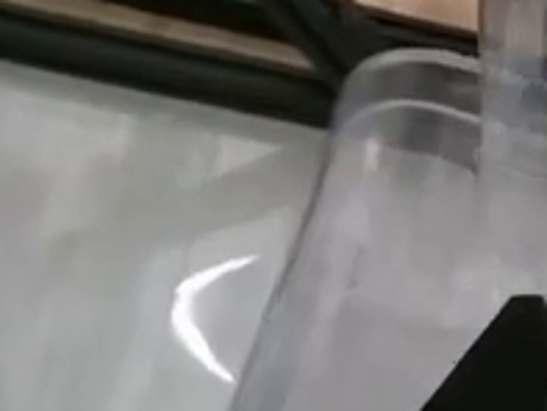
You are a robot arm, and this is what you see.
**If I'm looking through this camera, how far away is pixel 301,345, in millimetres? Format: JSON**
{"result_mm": 358}

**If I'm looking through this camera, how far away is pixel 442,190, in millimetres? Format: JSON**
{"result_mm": 411}

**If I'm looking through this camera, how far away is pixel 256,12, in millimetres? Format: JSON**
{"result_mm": 447}

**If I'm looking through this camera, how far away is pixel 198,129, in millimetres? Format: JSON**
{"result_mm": 424}

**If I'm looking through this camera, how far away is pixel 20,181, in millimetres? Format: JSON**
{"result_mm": 394}

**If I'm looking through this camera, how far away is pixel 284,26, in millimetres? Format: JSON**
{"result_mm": 401}

